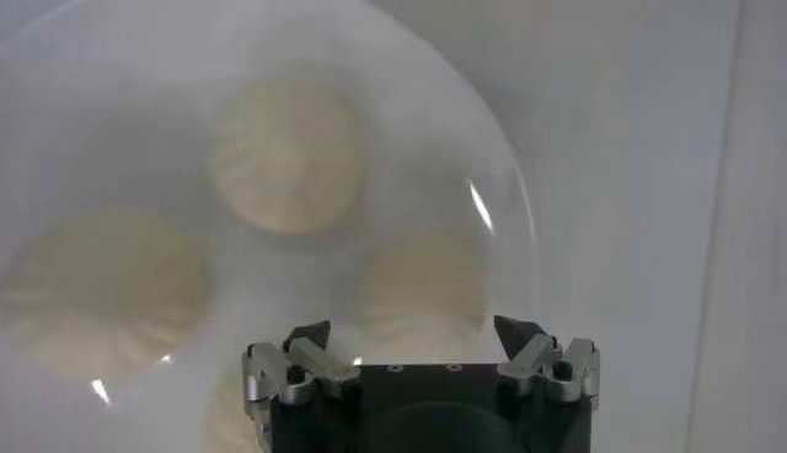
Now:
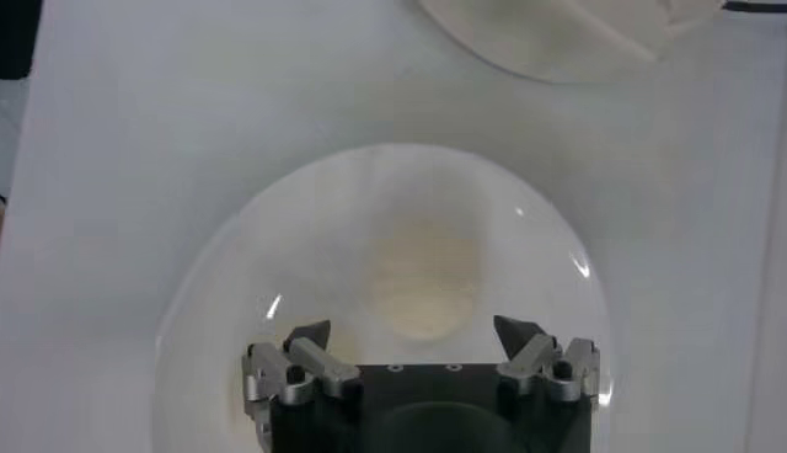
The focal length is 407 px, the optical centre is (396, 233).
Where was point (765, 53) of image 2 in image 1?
out of view
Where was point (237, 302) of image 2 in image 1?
[23, 175]
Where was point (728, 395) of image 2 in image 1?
[676, 318]
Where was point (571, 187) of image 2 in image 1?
[490, 63]
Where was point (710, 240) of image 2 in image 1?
[659, 139]
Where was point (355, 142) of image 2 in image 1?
out of view
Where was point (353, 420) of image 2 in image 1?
on the gripper
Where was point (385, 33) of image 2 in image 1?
out of view
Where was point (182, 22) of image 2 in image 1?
out of view
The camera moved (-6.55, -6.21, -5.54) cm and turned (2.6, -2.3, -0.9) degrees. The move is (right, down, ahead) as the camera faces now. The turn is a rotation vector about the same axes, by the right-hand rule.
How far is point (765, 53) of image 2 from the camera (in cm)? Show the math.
In image 1: out of view, so can't triangulate
Estimated depth ≈ 37.8 cm
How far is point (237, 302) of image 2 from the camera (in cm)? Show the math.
In image 1: (23, 175)
Lens distortion: small
With the camera's turn undone = (23, 175) rotated by (-2.6, 2.3, 0.9) degrees = (55, 190)
Shift in x = 55 - 237 = -182 px
Pixels from centre = 55 - 396 = -341 px
Depth = (focal length × move right - pixels from centre × move ahead) / shift = (407 × (-6.55) - (-341) × (-5.54)) / (-182) = (-2665.85 - 1889.14) / (-182) = -4554.99 / (-182) = 25.0 cm
